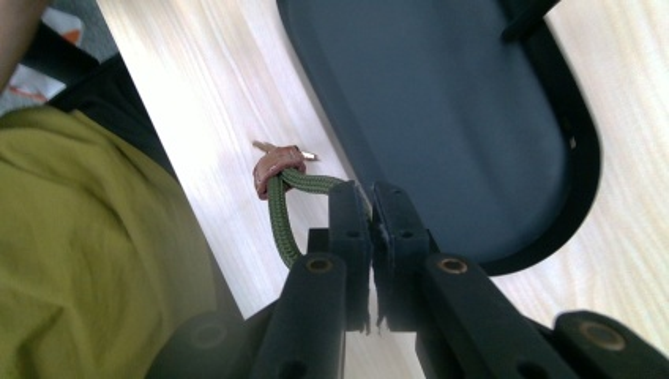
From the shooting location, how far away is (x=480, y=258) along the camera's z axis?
0.857 feet

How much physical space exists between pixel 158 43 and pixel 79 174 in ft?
0.529

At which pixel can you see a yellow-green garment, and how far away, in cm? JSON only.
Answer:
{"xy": [87, 253], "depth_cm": 31.3}

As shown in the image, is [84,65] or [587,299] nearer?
[587,299]

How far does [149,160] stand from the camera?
1.193 feet

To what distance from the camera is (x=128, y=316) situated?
12.97 inches

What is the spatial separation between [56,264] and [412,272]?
35.3 cm

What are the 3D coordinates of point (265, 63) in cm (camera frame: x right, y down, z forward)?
(-5.3, -10.0, 26.9)

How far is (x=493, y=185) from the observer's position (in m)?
0.257

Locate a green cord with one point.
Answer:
(278, 213)

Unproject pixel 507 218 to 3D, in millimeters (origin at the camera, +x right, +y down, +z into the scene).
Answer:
(131, 21, 257)

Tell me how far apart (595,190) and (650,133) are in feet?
0.241

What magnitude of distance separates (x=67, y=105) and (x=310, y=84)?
1.059 feet

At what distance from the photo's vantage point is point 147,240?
32.8 centimetres

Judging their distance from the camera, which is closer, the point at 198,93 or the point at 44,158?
the point at 198,93

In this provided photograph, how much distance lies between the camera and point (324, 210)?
27.4 centimetres

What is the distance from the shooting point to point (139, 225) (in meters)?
0.328

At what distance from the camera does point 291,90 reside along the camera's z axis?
26.9 centimetres
